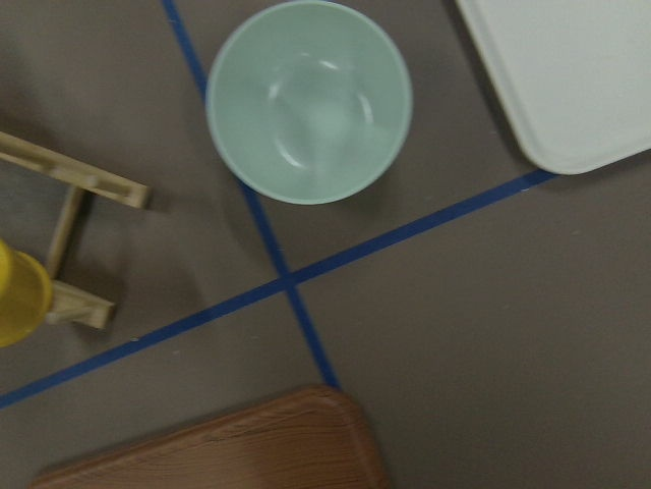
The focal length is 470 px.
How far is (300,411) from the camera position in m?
0.35

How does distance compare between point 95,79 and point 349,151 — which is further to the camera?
point 95,79

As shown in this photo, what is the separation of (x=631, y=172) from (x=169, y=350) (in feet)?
1.20

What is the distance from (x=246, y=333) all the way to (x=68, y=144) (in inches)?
8.52

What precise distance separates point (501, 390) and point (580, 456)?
0.07 metres

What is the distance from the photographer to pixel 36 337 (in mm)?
394

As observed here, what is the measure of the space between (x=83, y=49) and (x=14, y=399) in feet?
0.98

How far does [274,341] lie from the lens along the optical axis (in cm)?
36.5

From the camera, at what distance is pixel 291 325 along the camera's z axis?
0.36 meters

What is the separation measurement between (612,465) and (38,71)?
54.1 centimetres

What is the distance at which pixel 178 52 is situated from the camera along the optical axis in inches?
14.94

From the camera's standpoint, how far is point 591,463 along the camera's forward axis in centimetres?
33.1

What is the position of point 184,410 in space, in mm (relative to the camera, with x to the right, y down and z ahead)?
(-112, 129, 373)

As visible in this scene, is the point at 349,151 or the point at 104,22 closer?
the point at 349,151

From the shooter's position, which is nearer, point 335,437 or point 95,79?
point 335,437

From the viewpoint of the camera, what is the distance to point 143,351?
380mm

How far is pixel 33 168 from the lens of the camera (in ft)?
1.19

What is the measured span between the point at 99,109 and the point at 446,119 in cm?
27.8

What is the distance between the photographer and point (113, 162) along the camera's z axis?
15.16 inches

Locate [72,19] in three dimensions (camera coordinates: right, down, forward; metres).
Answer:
(-0.212, -0.190, 0.394)

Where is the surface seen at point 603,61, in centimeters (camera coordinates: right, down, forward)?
(19.5, -13.0, 33.0)
